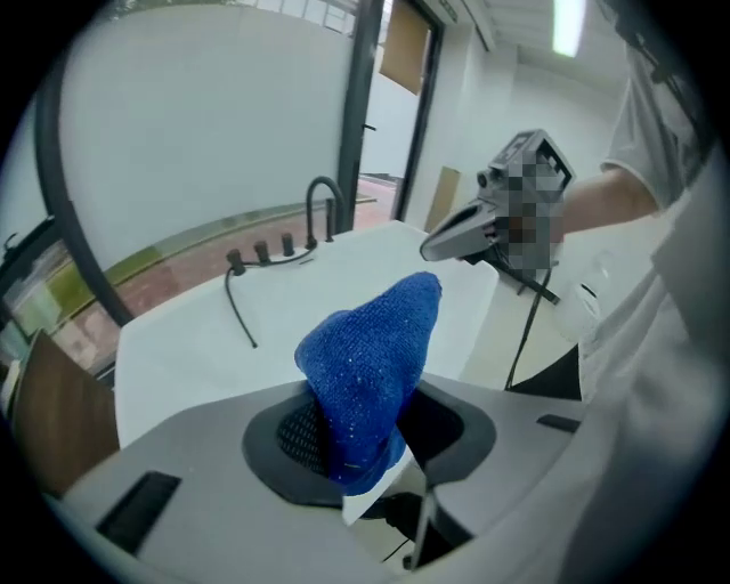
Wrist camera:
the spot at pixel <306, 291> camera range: 74.3 cm
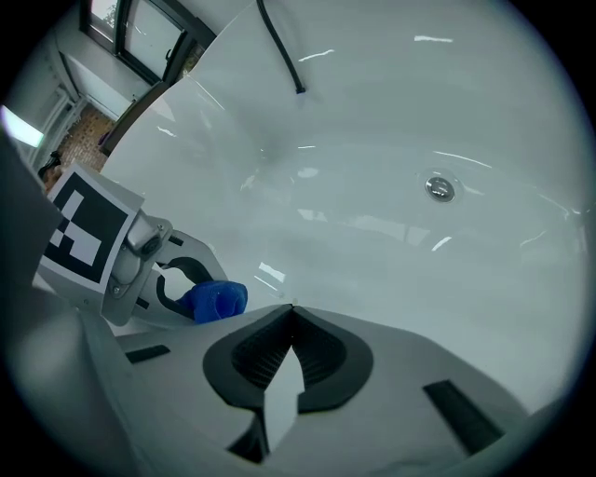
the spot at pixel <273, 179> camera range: 42.5 cm
